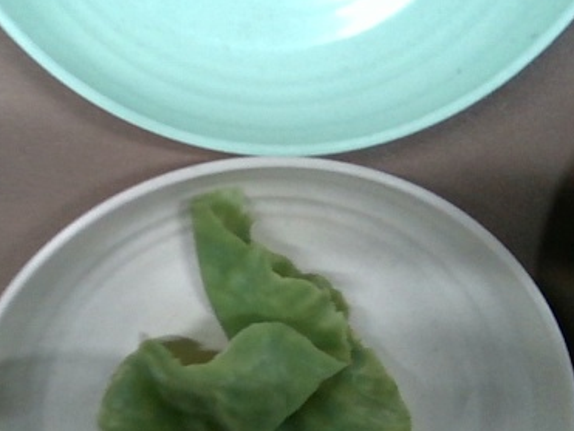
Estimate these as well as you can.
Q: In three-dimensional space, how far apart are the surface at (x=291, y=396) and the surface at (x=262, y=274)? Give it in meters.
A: 0.039
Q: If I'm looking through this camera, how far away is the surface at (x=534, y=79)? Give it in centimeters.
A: 20.1
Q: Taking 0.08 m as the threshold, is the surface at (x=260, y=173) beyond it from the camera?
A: yes
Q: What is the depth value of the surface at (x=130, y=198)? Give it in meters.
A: 0.164
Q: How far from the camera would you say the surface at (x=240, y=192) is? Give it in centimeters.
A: 18.1
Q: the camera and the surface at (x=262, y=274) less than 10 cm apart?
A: no
